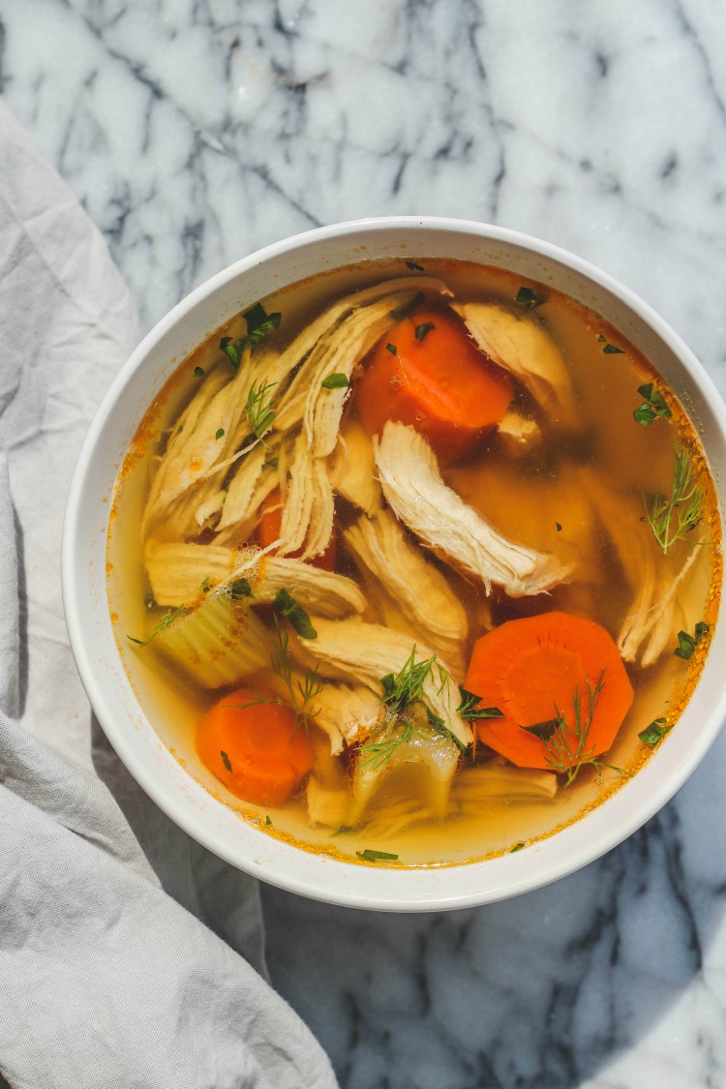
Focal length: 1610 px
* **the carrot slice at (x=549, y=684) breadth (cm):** 3.5
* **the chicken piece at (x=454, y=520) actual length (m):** 0.048
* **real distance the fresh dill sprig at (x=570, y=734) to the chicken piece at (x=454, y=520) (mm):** 52
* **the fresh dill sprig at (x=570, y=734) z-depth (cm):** 34.2
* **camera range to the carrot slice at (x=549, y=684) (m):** 0.341
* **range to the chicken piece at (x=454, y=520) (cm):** 34.4
